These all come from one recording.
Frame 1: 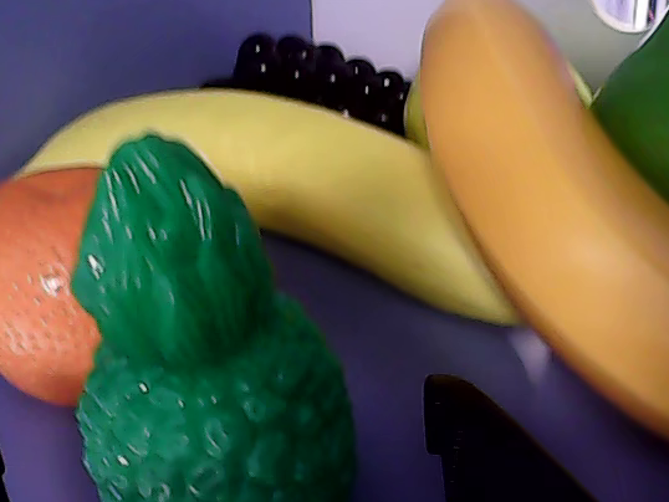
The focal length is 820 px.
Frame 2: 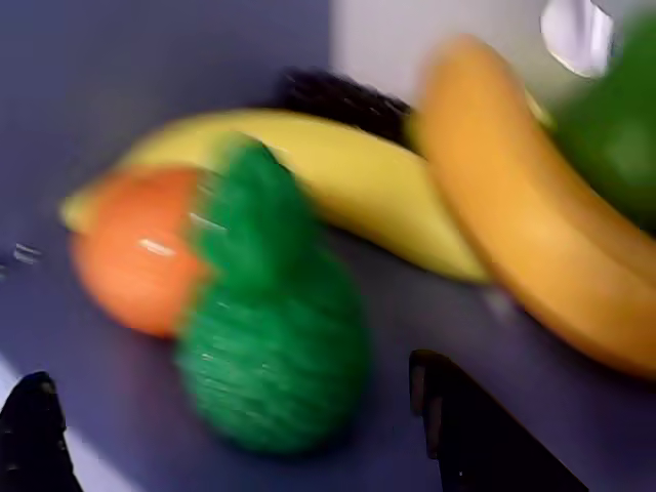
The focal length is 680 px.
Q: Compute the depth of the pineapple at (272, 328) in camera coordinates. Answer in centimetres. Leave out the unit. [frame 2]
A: 16.7
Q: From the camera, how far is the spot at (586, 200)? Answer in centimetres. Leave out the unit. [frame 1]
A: 16.5
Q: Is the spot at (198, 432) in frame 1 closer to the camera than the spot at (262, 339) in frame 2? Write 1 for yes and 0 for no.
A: 1
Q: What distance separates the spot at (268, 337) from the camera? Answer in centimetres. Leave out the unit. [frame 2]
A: 16.6
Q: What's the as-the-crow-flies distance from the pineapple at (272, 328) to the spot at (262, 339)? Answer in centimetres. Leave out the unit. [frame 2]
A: 0.4
